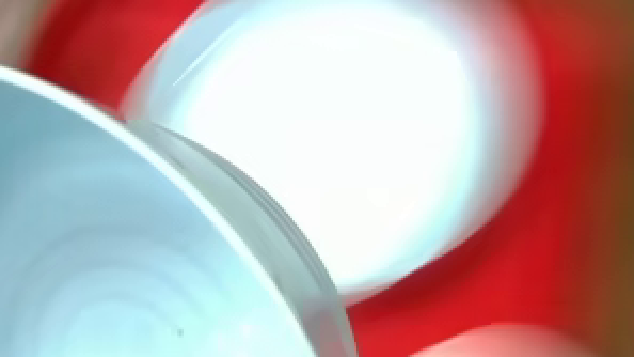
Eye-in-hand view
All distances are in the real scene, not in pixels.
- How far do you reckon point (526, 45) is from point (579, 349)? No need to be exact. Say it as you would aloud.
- Six inches.
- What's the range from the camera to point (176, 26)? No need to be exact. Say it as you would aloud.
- Sixteen inches.
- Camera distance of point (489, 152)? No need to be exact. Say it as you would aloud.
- Thirteen inches.
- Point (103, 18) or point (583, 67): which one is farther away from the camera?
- Point (103, 18).
